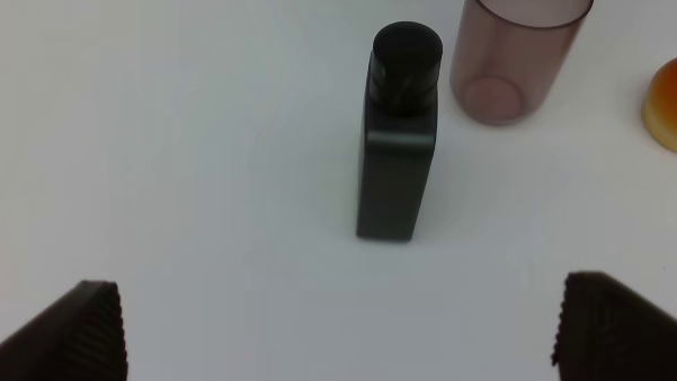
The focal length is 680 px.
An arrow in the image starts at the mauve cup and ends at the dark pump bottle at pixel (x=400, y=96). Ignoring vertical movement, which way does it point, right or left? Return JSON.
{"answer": "left"}

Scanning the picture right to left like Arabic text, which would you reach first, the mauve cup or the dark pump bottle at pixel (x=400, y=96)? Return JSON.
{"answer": "the mauve cup"}

